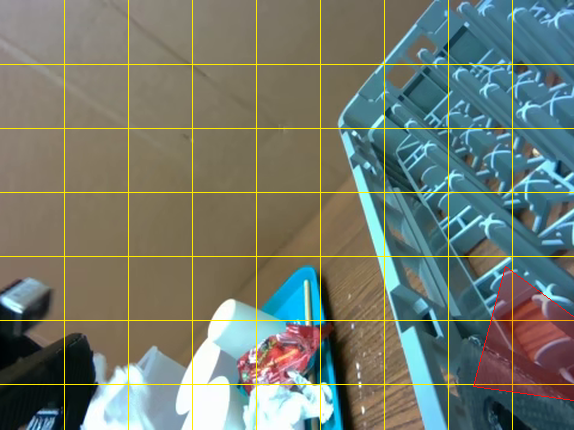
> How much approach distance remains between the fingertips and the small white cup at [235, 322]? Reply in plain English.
0.294 m in the pointing direction.
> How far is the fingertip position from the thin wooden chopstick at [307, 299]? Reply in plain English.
Around 0.386 m to the thin wooden chopstick at [307, 299].
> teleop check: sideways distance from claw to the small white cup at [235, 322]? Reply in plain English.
Looks like 0.050 m left.
